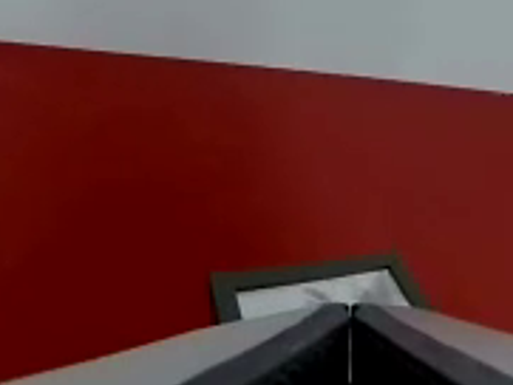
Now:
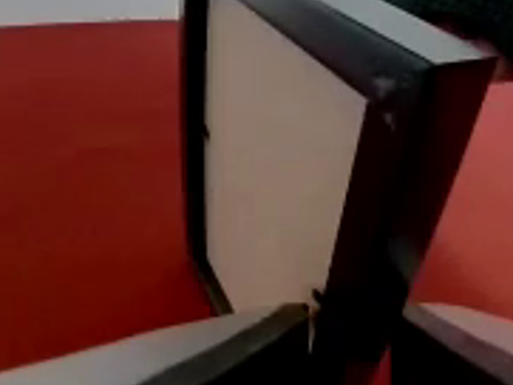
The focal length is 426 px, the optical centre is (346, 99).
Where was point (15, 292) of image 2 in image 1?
[119, 252]
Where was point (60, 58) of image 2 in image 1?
[164, 89]
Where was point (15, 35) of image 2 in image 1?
[130, 63]
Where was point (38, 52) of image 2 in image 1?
[147, 81]
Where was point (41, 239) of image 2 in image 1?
[139, 222]
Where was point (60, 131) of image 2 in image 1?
[159, 149]
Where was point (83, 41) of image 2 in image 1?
[182, 76]
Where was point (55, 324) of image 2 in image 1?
[141, 275]
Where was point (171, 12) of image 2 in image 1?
[252, 59]
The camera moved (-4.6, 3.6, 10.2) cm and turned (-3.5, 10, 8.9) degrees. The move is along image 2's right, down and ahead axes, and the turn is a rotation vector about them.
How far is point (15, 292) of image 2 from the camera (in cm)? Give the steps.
Match in image 1: (119, 252)
Lens distortion: too large to triangulate
Depth by eye ≈ 15.2 cm
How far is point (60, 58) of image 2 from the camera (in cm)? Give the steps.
Match in image 1: (164, 89)
Lens distortion: too large to triangulate
Depth by eye ≈ 33.8 cm
